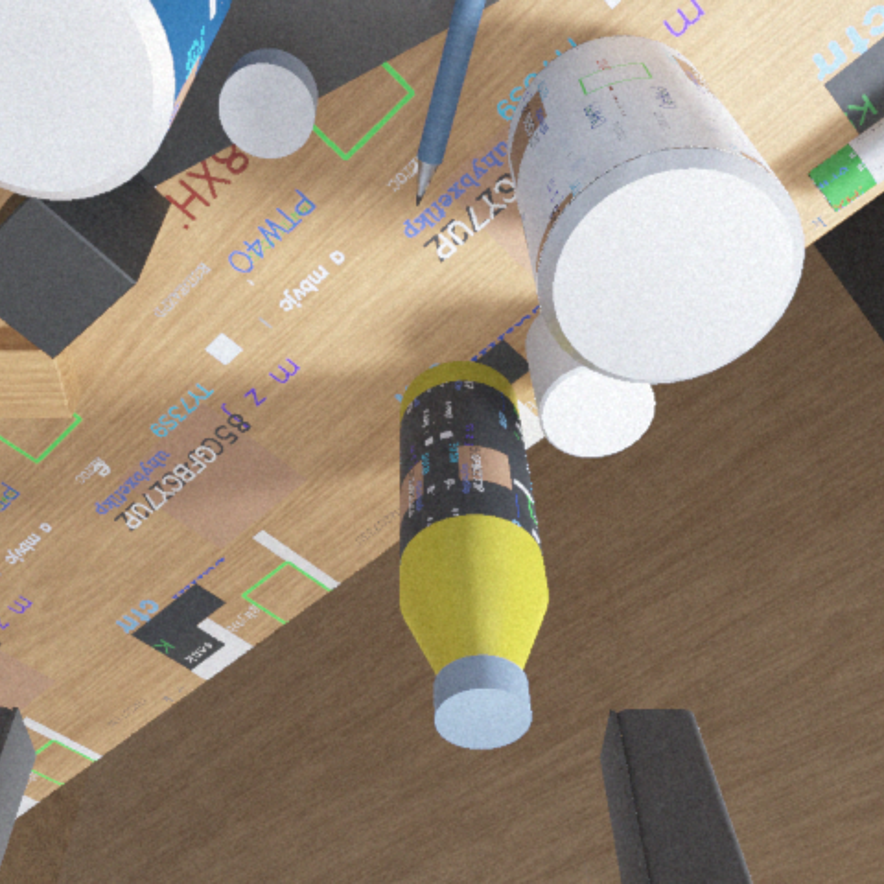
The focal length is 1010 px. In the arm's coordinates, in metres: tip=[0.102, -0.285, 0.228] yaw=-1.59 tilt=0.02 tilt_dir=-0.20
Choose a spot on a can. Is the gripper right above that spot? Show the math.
Can: pixel (48, 83)
Spot straight below the gripper: (372, 26)
Offset right in the image ≈ -0.072 m
Offset up in the image ≈ 0.020 m (as if seen from straight overhead; perspective puts the point's pixel below the landing spot)
Image right, in the arm's axes = (cos(yaw), sin(yaw)) = (cos(-1.59), sin(-1.59)) = (-0.019, -1.000)
Image up, in the arm's axes = (-sin(yaw), cos(yaw)) = (1.000, -0.019)
Move = offset right × image right + offset up × image up = -0.072 × (-0.019, -1.000) + 0.020 × (1.000, -0.019) = (0.021, 0.072) m
Target = tip + move = (0.102, -0.285) + (0.021, 0.072) = (0.123, -0.213) m
Distance to move = √(0.021² + 0.072²) = 0.075 m
Lined up (within 0.02 m)? 0.075 ≥ 0.02, so no
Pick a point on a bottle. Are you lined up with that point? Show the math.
Bottle: pixel (470, 549)
Spot straight below the gripper: (372, 26)
Offset right in the image ≈ 0.034 m
Offset up in the image ≈ -0.136 m
Image right, in the arm's axes = (cos(yaw), sin(yaw)) = (cos(-1.59), sin(-1.59)) = (-0.019, -1.000)
Image up, in the arm's axes = (-sin(yaw), cos(yaw)) = (1.000, -0.019)
Move = offset right × image right + offset up × image up = 0.034 × (-0.019, -1.000) + (-0.136) × (1.000, -0.019) = (-0.137, -0.031) m
Target = tip + move = (0.102, -0.285) + (-0.137, -0.031) = (-0.035, -0.316) m
Distance to move = √((-0.137)² + (-0.031)²) = 0.140 m
Lined up (within 0.02 m)? 0.140 ≥ 0.02, so no
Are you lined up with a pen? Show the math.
Pen: pixel (446, 91)
Spot straight below the gripper: (372, 26)
Offset right in the image ≈ 0.025 m
Offset up in the image ≈ -0.019 m
Image right, in the arm's axes = (cos(yaw), sin(yaw)) = (cos(-1.59), sin(-1.59)) = (-0.019, -1.000)
Image up, in the arm's axes = (-sin(yaw), cos(yaw)) = (1.000, -0.019)
Move = offset right × image right + offset up × image up = 0.025 × (-0.019, -1.000) + (-0.019) × (1.000, -0.019) = (-0.019, -0.025) m
Target = tip + move = (0.102, -0.285) + (-0.019, -0.025) = (0.083, -0.310) m
Distance to move = √((-0.019)² + (-0.025)²) = 0.031 m
Lined up (within 0.02 m)? 0.031 ≥ 0.02, so no
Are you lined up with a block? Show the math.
Block: pixel (63, 260)
Spot straight below the gripper: (372, 26)
Offset right in the image ≈ -0.100 m
Offset up in the image ≈ -0.056 m
Image right, in the arm's axes = (cos(yaw), sin(yaw)) = (cos(-1.59), sin(-1.59)) = (-0.019, -1.000)
Image up, in the arm's axes = (-sin(yaw), cos(yaw)) = (1.000, -0.019)
Move = offset right × image right + offset up × image up = -0.100 × (-0.019, -1.000) + (-0.056) × (1.000, -0.019) = (-0.054, 0.101) m
Target = tip + move = (0.102, -0.285) + (-0.054, 0.101) = (0.048, -0.184) m
Distance to move = √((-0.054)² + 0.101²) = 0.115 m
Lined up (within 0.02 m)? 0.115 ≥ 0.02, so no
